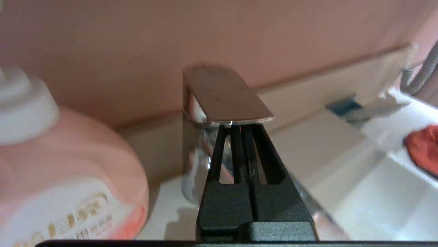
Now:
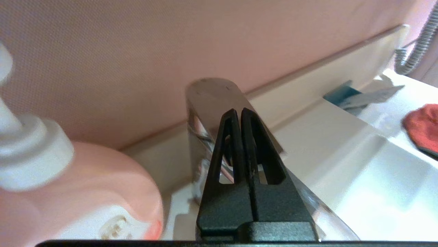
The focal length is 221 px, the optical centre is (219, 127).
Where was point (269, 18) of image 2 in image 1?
[276, 16]
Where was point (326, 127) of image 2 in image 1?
[325, 135]
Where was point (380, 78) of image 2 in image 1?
[385, 96]
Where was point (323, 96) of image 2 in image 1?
[326, 106]
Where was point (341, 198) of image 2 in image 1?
[334, 210]
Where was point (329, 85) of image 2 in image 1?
[333, 95]
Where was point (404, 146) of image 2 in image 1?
[404, 164]
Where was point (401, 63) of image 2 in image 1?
[407, 84]
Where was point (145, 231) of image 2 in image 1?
[126, 215]
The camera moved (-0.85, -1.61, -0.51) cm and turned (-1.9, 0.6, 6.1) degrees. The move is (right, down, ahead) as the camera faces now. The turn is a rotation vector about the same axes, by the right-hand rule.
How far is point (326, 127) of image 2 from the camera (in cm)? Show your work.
Match in image 1: (325, 135)
Lens distortion: small
Without the rotation = (325, 135) rotated by (1.9, -0.6, -6.1) degrees = (322, 117)
Parallax in y = 117 - 127 = -10 px
Pixels from centre = 117 - 127 = -10 px
Depth = (focal length * move down - pixels from centre * move ahead) / parallax = (221 * (-1.61) - (-10) * (-0.51)) / (-10) = (-355.81 - 5.1) / (-10) = -360.91 / (-10) = 36.1 cm
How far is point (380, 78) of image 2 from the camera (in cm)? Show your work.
Match in image 1: (385, 96)
Lens distortion: small
Without the rotation = (385, 96) rotated by (1.9, -0.6, -6.1) degrees = (378, 71)
Parallax in y = 71 - 78 = -7 px, too small to triangulate
Depth ~ 57.1 cm
